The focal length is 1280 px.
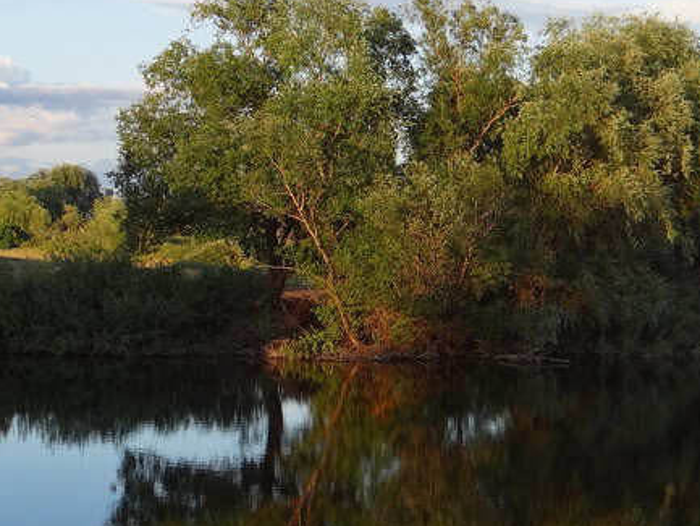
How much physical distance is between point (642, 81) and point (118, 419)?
1658 cm

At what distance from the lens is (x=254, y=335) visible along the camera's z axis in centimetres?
3275

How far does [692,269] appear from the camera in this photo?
3835 centimetres

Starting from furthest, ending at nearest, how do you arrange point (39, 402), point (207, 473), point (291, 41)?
point (291, 41) → point (39, 402) → point (207, 473)

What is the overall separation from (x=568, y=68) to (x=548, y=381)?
7.99 metres

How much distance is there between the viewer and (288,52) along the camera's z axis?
30.7 meters

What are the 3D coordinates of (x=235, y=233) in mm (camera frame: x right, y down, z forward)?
(-3007, -782, 33704)

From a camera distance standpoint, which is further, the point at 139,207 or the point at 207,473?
the point at 139,207

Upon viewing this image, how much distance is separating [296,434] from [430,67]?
15.3 meters

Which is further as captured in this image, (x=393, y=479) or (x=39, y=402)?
(x=39, y=402)

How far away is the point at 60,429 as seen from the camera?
21790 mm

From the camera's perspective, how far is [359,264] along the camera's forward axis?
99.1ft

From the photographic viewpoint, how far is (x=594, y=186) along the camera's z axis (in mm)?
30511

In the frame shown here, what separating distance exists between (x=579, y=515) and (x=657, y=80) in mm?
19232

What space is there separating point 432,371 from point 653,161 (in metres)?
7.41

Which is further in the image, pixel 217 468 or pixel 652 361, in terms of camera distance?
pixel 652 361

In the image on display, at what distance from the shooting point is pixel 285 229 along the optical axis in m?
32.3

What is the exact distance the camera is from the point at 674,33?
34289mm

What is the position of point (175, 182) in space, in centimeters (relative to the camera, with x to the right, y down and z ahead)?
(-435, -204, 3203)

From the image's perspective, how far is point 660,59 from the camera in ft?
110

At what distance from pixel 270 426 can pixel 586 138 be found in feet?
42.0

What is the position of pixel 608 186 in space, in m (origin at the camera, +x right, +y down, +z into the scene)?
(6.14, -1.81, 29.97)

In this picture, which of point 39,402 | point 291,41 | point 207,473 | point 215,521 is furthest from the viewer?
point 291,41
